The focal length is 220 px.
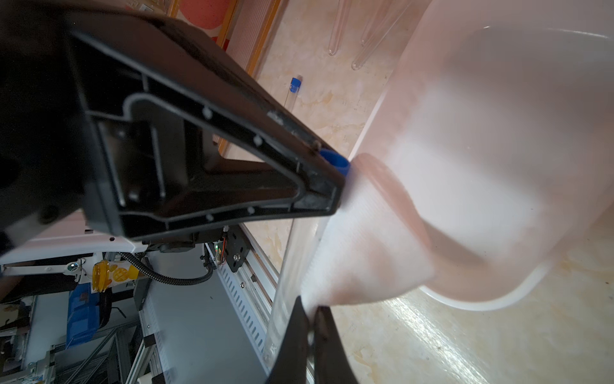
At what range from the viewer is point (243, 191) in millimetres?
83

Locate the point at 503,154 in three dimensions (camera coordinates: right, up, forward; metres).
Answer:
(0.182, 0.027, 0.199)

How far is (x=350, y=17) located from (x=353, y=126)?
0.158m

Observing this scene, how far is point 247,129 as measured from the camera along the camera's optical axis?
0.204ft

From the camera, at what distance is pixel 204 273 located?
0.507 metres

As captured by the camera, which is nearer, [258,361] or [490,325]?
[490,325]

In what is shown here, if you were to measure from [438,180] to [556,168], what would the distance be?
0.278 feet

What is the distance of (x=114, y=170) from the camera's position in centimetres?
6.3

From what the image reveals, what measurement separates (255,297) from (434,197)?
33.4 centimetres

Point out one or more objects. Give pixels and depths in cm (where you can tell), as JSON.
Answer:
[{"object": "long clear test tube", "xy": [289, 266]}, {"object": "white plastic tray", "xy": [465, 302], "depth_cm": 15.9}, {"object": "white cloth", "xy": [365, 249]}]

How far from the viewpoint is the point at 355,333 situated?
0.274 metres

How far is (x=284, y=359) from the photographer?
0.063m

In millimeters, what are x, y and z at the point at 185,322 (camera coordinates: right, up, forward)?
(-308, -320, 540)

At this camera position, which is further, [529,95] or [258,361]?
[258,361]

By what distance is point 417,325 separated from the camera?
0.763 ft

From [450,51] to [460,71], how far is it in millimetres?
27

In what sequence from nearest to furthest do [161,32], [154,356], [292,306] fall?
[161,32] < [292,306] < [154,356]

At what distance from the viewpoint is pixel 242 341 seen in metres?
0.404
